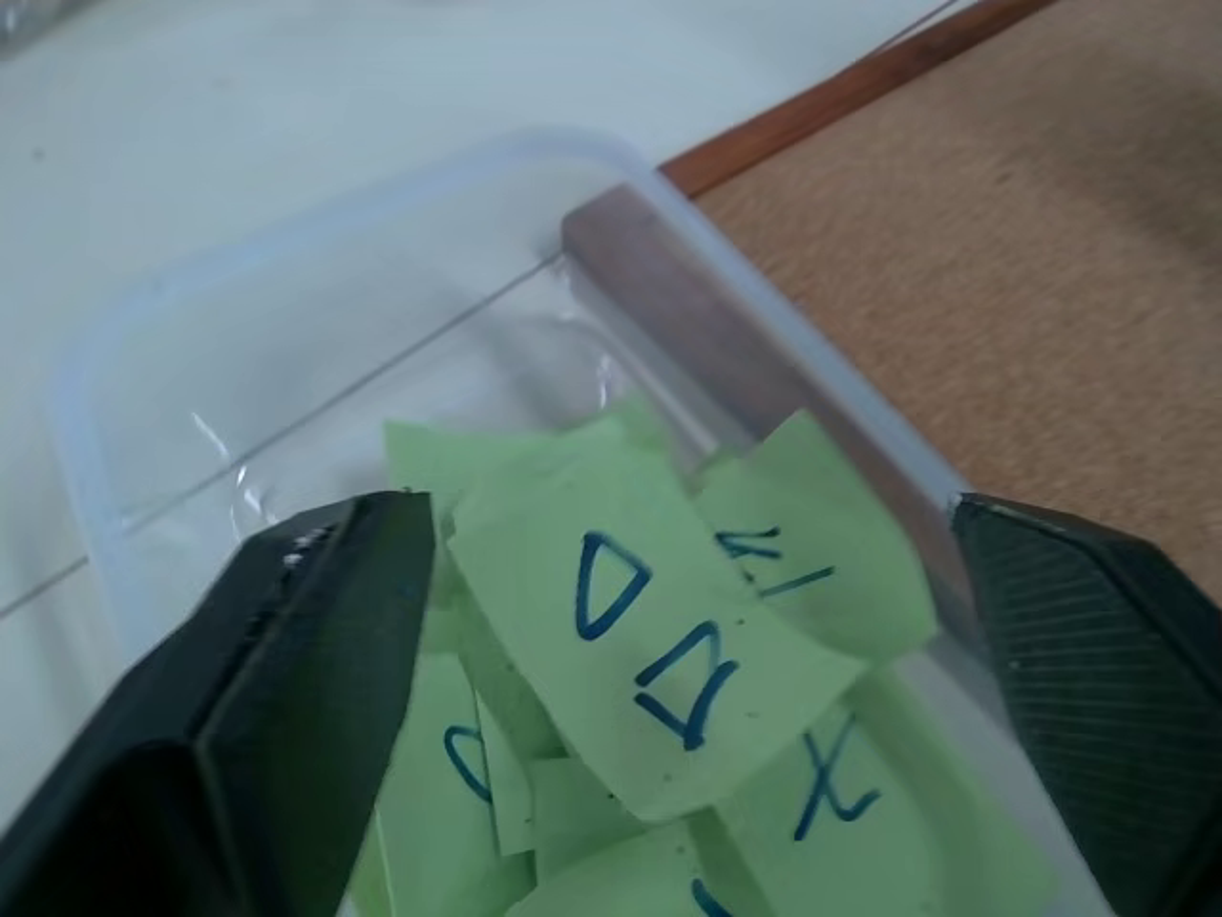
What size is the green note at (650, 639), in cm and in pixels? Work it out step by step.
True size ≈ 7.2 cm
Edge pixels: (523, 505), (765, 759)
Apparent size = sqrt((765 - 523)^2 + (759 - 505)^2) = 351 px
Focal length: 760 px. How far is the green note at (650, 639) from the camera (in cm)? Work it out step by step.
Depth = focal length * true size / apparent size = 760 * 7.2 / 351 = 15.6 cm
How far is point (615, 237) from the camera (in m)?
0.236
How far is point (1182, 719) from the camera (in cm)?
6.3
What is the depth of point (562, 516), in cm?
16.7
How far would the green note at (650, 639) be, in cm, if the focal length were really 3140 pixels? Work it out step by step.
Depth = focal length * true size / apparent size = 3140 * 7.2 / 351 = 64.4 cm
